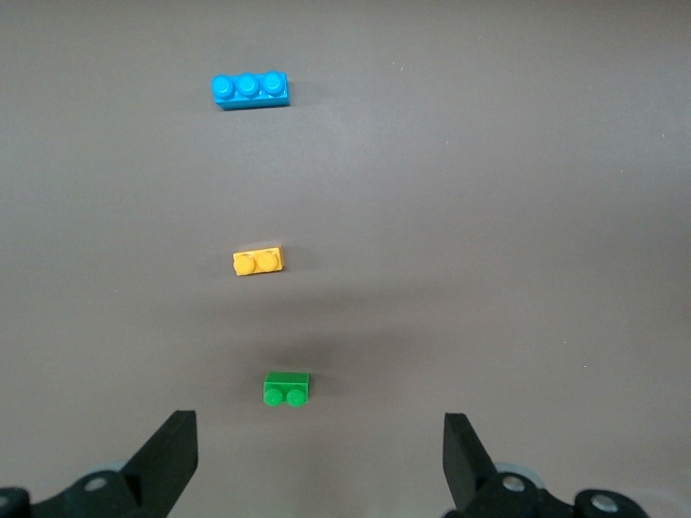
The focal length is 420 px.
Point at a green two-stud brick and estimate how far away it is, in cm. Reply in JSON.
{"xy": [286, 390], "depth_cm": 59.9}
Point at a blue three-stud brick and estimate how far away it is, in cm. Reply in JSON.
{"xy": [251, 89], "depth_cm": 52.2}
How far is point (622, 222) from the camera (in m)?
0.629
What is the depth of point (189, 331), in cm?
61.7
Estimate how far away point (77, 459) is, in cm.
63.7
